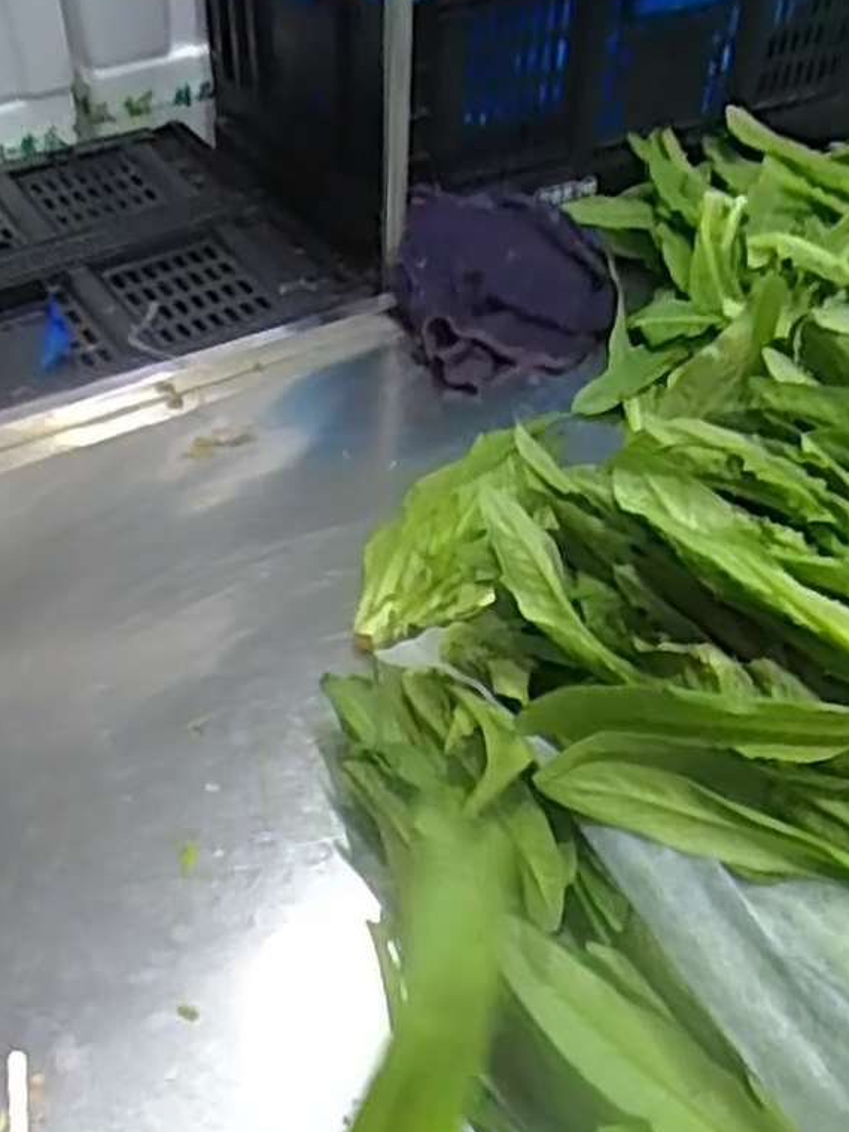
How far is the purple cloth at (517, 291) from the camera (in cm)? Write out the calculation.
Endpoints: (392, 288), (615, 288)
Real size: about 17.7 cm
Size in the image = 615 - 392 = 223 px
Focal length: about 1130 px
Depth = focal length * real size / size in the image = 1130 * 17.7 / 223 = 89.7 cm
